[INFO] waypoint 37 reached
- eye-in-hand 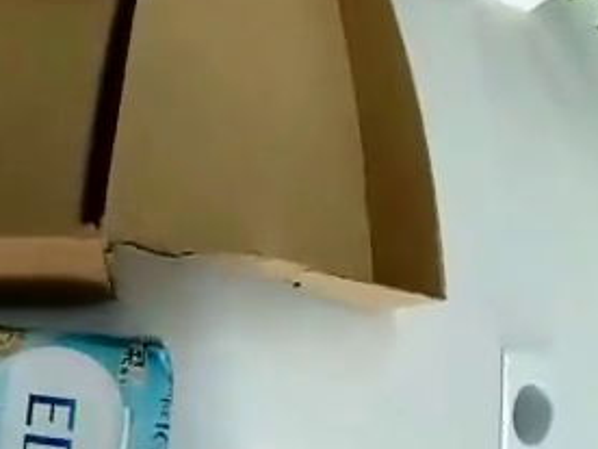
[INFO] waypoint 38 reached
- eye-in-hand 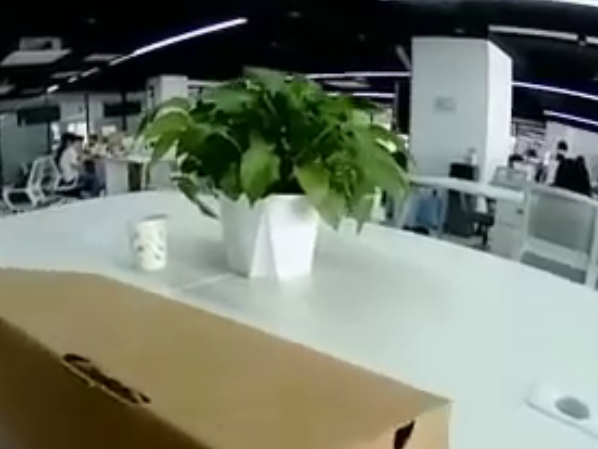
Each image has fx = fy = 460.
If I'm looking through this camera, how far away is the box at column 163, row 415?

9.5 cm

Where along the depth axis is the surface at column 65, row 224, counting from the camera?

110.9 cm

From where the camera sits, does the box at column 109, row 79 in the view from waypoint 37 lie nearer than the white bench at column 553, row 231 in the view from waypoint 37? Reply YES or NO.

YES

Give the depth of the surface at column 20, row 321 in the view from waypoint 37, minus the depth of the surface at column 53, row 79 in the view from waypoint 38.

-573.6 cm

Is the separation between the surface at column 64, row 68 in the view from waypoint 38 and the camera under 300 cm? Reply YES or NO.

NO

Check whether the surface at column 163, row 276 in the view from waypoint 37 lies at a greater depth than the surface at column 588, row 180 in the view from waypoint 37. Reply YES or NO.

NO

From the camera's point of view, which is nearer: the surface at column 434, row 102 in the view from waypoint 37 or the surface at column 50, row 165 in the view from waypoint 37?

The surface at column 50, row 165 in the view from waypoint 37

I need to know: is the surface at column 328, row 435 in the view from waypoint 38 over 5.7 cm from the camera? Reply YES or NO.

YES

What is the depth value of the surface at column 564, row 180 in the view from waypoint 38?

225.9 cm

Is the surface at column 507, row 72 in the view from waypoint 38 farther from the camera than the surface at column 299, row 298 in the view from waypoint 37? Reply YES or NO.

YES

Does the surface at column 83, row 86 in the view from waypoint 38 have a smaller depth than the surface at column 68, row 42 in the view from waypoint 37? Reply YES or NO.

NO

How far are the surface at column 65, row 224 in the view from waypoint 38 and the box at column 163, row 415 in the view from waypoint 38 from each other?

116.9 cm

